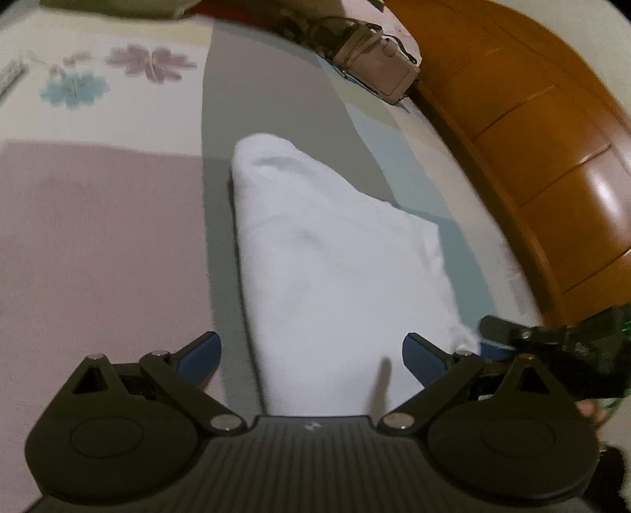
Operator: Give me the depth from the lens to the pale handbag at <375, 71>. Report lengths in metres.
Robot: Looks like 0.59 m.
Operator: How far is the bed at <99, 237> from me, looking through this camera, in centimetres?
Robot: 13 cm.
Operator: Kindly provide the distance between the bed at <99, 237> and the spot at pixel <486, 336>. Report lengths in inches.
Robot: Close to 10 in.
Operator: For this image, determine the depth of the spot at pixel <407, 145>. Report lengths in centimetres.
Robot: That's 51 cm.
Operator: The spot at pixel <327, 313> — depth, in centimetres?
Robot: It's 17 cm away.
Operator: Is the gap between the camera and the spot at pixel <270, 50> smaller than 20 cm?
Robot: No
